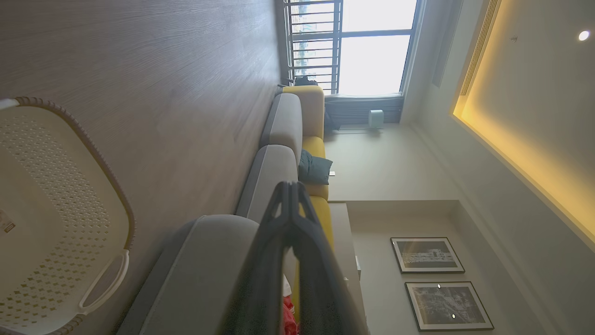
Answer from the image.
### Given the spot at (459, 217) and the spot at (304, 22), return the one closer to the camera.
The spot at (459, 217).

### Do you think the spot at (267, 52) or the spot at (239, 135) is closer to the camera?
The spot at (239, 135).

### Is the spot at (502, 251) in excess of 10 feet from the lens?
No.

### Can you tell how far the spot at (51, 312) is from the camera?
About 1 foot.

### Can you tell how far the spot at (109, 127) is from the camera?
About 2 feet.

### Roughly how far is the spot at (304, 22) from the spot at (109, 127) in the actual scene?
About 11 feet.

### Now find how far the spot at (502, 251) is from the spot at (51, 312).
About 10 feet.

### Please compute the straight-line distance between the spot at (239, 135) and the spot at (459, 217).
About 8 feet.

